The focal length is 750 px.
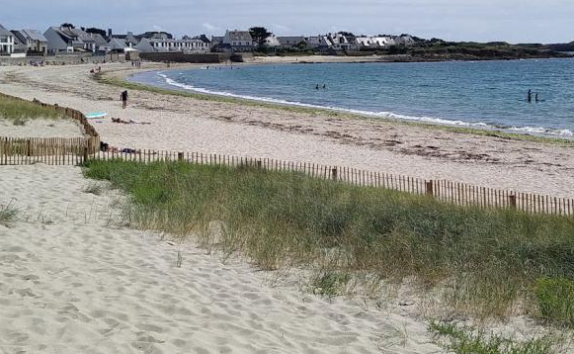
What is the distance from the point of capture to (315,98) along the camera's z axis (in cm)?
7057

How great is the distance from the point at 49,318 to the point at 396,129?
1397 inches

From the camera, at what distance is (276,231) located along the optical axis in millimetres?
11751

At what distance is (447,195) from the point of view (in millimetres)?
17567

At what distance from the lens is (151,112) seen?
49814mm

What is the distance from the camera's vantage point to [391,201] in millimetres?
14490

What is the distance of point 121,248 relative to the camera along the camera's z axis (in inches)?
424

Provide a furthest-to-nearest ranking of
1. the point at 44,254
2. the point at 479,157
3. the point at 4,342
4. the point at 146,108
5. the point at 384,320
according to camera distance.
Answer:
the point at 146,108
the point at 479,157
the point at 44,254
the point at 384,320
the point at 4,342

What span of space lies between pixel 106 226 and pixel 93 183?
14.7ft

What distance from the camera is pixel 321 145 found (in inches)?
1339

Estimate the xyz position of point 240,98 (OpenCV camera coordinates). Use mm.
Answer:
(-4079, -7028, 66623)

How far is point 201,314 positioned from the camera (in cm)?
797

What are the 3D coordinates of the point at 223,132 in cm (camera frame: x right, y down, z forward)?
(-321, -228, 3857)

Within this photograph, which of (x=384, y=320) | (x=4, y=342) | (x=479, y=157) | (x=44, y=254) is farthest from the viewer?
(x=479, y=157)

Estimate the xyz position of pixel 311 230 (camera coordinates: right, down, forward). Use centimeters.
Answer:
(40, 84, 1185)

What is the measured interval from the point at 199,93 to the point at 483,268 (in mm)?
63264

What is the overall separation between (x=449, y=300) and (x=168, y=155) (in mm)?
15086

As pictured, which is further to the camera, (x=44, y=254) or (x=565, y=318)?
(x=44, y=254)

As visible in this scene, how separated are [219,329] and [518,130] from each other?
37.6m

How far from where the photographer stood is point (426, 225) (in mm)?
11869

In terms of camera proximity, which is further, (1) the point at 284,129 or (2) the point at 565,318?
(1) the point at 284,129

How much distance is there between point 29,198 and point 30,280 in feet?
19.1

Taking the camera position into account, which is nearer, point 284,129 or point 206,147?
point 206,147
